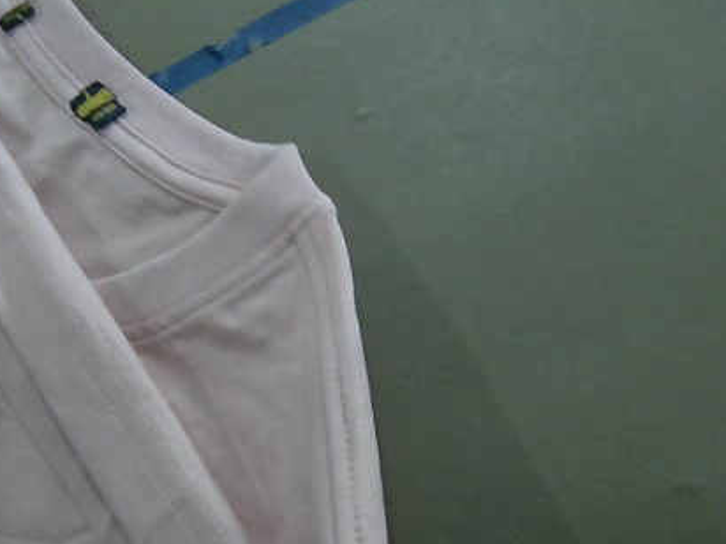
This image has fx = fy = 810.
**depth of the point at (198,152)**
23.3 centimeters or so.

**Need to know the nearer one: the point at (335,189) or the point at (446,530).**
The point at (446,530), I think.

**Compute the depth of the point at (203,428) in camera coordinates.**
The point at (203,428) sits about 20.7 centimeters away.

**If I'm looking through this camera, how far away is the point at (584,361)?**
Looks like 19.9 centimeters.

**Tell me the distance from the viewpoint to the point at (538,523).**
18.9 centimeters from the camera.

